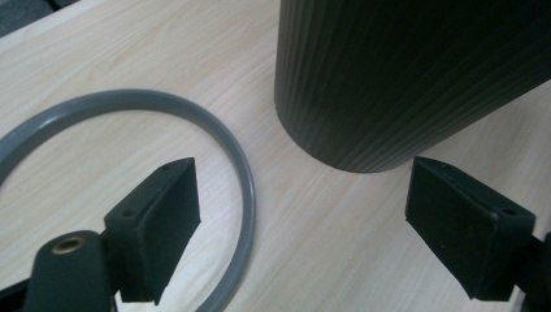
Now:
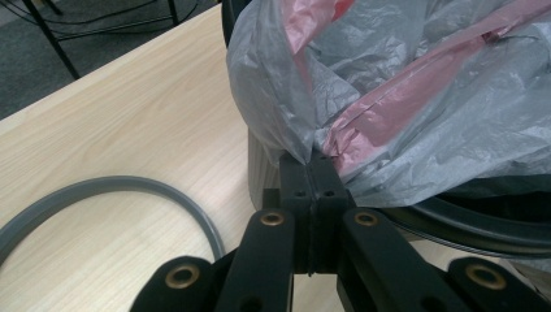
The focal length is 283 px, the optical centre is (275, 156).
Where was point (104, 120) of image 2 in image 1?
[111, 40]
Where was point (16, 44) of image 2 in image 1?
[21, 20]
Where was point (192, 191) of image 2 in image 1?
[211, 110]
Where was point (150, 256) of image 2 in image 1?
hidden
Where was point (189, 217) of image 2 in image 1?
[208, 136]
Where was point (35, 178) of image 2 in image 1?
[38, 96]
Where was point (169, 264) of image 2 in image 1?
on the gripper
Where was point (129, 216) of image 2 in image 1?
[142, 135]
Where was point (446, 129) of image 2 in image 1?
out of view
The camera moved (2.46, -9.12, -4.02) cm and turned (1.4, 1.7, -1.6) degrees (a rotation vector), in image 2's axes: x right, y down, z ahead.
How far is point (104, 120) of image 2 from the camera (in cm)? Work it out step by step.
In image 1: (111, 40)
Lens distortion: small
Corrected for the turn = (111, 40) rotated by (-1.4, -1.7, 1.6) degrees = (105, 41)
Shift in y = 41 − 120 = -79 px
Pixels from centre = 41 − 156 = -115 px
Depth = (focal length × move down − pixels from centre × move ahead) ÷ shift = (283 × (-9.12) − (-115) × (-4.02)) ÷ (-79) = (-2580.96 − 462.3) ÷ (-79) = -3043.26 ÷ (-79) = 38.5 cm
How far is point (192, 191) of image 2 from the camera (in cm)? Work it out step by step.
In image 1: (211, 110)
Lens distortion: small
Corrected for the turn = (211, 110) rotated by (-1.4, -1.7, 1.6) degrees = (204, 115)
Shift in y = 115 − 191 = -76 px
Pixels from centre = 115 − 156 = -41 px
Depth = (focal length × move down − pixels from centre × move ahead) ÷ shift = (283 × (-9.12) − (-41) × (-4.02)) ÷ (-76) = (-2580.96 − 164.82) ÷ (-76) = -2745.78 ÷ (-76) = 36.1 cm
